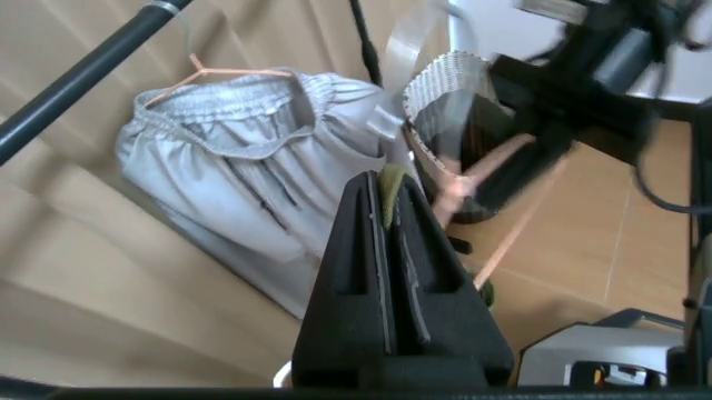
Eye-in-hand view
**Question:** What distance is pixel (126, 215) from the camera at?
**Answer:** Pixel (126, 215) sits about 54.3 centimeters away.

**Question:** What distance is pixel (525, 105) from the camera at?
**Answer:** Pixel (525, 105) sits about 28.8 centimeters away.

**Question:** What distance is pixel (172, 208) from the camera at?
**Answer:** Pixel (172, 208) sits about 61.4 centimeters away.

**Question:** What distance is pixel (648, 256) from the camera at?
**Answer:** Pixel (648, 256) sits about 113.1 centimeters away.

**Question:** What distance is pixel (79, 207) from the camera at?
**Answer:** Pixel (79, 207) sits about 49.5 centimeters away.

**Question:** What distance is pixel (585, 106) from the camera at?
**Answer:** Pixel (585, 106) sits about 26.6 centimeters away.

